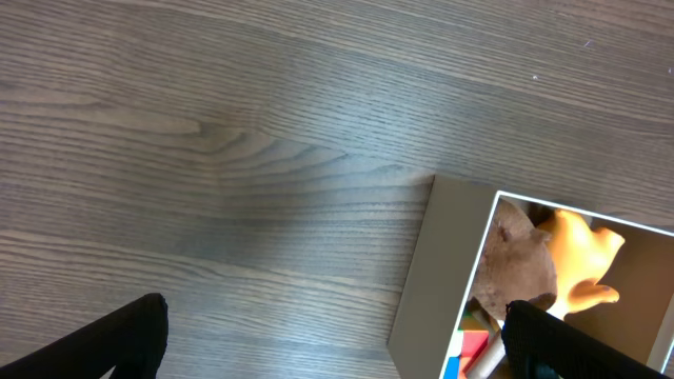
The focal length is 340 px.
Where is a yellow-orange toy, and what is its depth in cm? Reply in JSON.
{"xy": [583, 248], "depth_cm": 29.2}
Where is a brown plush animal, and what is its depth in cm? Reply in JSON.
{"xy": [516, 275], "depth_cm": 23.9}
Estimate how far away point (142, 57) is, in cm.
28.2
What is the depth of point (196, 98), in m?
0.293
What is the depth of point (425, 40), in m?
0.311
